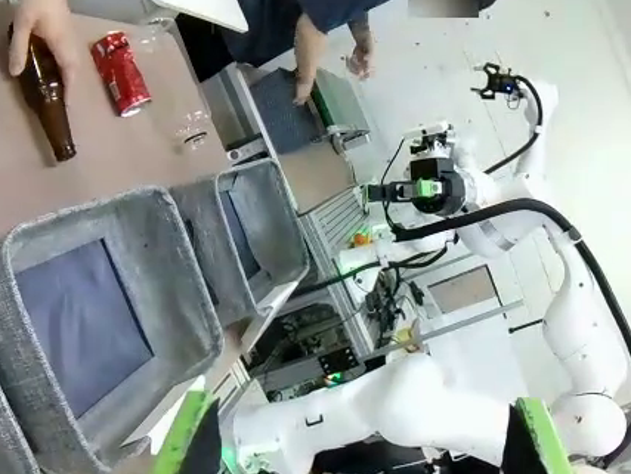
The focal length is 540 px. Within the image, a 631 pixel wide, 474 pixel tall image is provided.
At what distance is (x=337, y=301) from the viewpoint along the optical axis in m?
2.056

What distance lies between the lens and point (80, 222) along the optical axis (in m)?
0.539

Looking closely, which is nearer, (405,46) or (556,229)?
(556,229)

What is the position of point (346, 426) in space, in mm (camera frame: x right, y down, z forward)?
(54, 332, 903)

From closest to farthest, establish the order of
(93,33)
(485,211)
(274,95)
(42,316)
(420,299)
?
(42,316), (93,33), (485,211), (274,95), (420,299)

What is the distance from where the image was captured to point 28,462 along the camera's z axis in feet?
1.057

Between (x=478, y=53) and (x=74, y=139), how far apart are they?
318.5 cm

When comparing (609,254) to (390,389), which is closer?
(390,389)

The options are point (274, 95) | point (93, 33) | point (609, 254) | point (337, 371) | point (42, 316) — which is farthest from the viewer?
point (609, 254)

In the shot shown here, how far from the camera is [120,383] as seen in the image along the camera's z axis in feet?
1.844

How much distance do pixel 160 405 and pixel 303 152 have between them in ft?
5.755

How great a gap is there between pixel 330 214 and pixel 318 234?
257 millimetres

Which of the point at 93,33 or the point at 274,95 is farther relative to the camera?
the point at 274,95

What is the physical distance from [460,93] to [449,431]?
295.6cm

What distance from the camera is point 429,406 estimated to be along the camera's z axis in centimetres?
83.6

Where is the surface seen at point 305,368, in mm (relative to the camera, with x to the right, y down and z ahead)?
(-43, 529, 2118)

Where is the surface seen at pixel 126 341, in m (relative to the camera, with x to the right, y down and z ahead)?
(-0.224, 0.121, 0.597)

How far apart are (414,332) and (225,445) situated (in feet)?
5.174

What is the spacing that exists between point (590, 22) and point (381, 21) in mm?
1431

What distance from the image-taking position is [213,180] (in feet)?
2.397

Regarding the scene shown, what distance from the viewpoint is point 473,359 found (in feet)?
7.783

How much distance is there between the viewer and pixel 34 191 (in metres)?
0.549

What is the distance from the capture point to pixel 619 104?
126.02 inches
